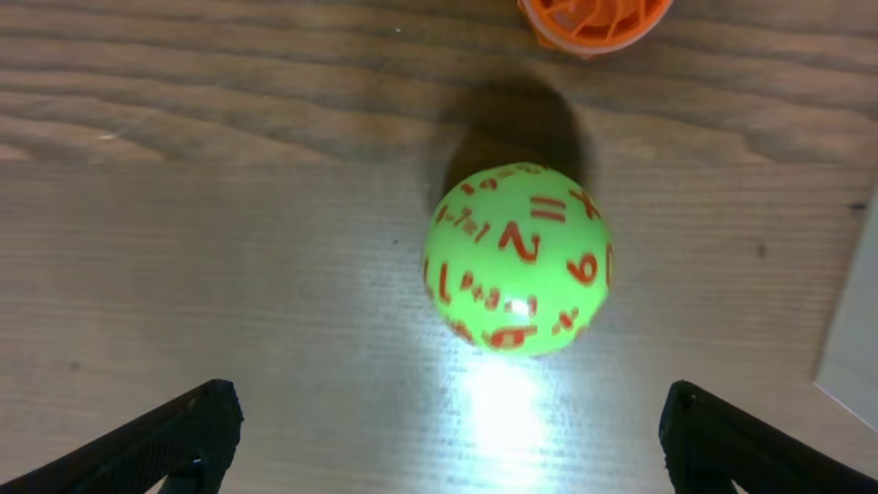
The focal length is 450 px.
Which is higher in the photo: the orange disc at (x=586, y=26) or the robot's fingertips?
The orange disc at (x=586, y=26).
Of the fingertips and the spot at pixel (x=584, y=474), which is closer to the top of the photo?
The fingertips.
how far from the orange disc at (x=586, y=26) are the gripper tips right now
About 12.8 cm.
